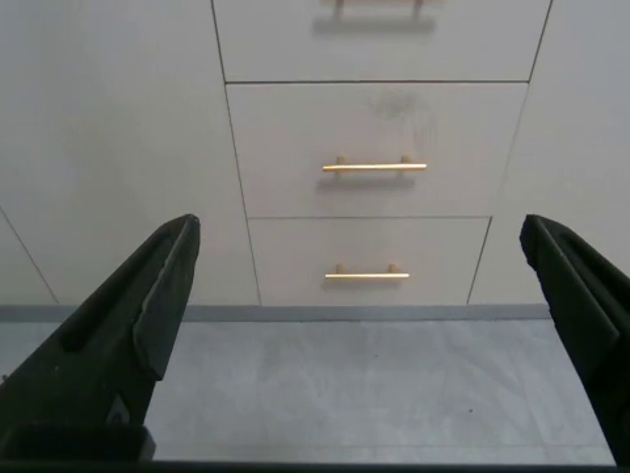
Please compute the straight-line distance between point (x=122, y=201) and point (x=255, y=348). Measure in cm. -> 35.3cm
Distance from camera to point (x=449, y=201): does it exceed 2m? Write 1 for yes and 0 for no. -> 0
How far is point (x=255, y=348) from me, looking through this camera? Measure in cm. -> 81.6cm
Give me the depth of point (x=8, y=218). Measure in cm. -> 71.0cm
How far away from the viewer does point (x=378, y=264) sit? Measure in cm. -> 76.7cm
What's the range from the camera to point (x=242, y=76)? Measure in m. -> 0.545m
